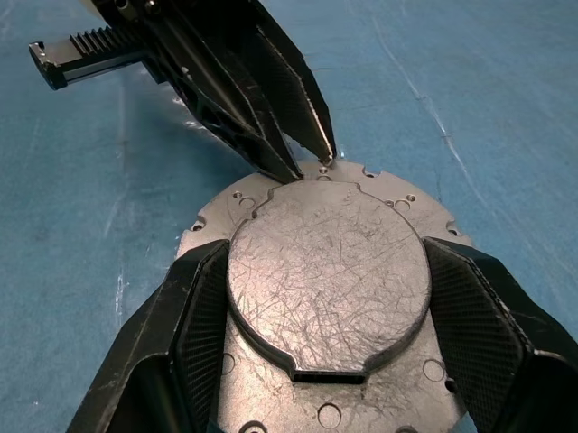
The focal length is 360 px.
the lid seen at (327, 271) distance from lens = 9.0 centimetres
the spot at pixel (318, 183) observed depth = 10.9 centimetres
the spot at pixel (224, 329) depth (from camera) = 8.7 centimetres
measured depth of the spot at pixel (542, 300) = 13.0 centimetres
